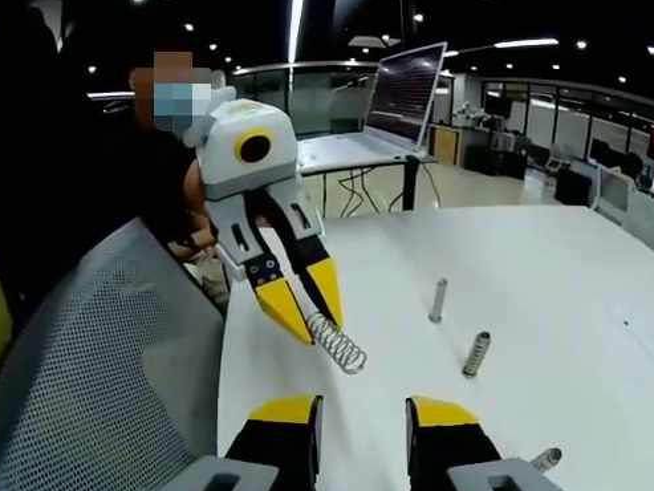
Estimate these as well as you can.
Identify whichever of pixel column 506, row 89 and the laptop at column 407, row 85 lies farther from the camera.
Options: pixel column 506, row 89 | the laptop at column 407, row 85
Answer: pixel column 506, row 89
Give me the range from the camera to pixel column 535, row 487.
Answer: 0.03 metres
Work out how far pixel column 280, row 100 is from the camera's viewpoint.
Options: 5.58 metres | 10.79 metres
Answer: 5.58 metres
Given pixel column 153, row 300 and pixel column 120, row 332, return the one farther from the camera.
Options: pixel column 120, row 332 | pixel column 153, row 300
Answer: pixel column 153, row 300
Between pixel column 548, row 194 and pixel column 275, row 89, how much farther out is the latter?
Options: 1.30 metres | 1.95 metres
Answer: 1.95 metres
